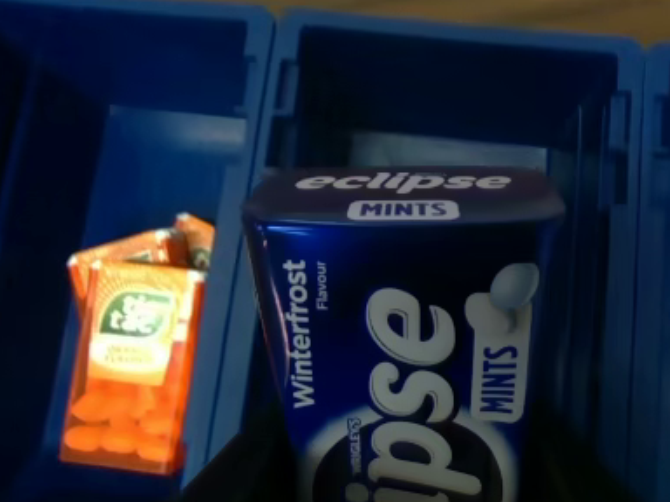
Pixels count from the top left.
Q: How far apart sideways are the gripper tips and the blue tray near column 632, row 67, and in what direction? Roughly is fine.
A: right: 5 centimeters
Q: Is the TCP nearer the orange candy box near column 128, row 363 or the dark blue mint tin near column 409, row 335?
A: the dark blue mint tin
Q: What's the end-effector-frame vertical offset between the gripper's line and the blue tray? Roughly is fine.
A: up: 4 centimeters
Q: What advance is still needed to bring the fingertips level with the blue tray? Roughly is fine.
A: approx. 8 centimeters
